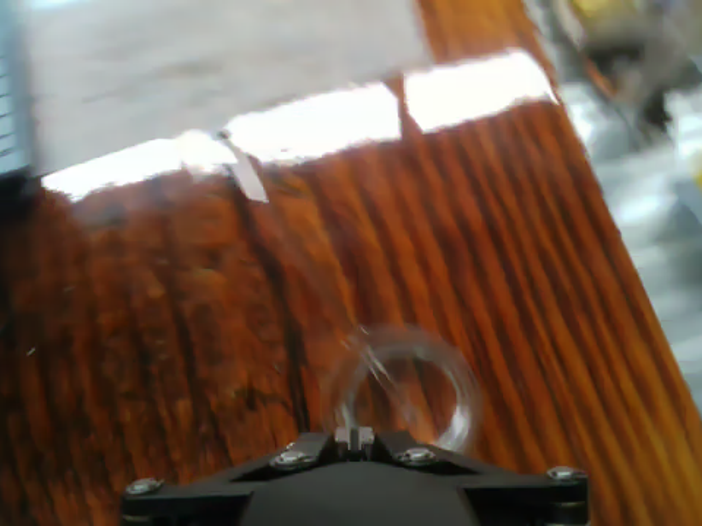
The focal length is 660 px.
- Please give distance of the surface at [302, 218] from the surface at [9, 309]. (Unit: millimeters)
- about 232mm
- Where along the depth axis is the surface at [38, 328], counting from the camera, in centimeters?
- about 50.9cm
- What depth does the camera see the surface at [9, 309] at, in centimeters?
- about 51.0cm
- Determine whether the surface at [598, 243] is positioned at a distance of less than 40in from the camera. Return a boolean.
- true
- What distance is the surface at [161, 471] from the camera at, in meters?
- about 0.504m
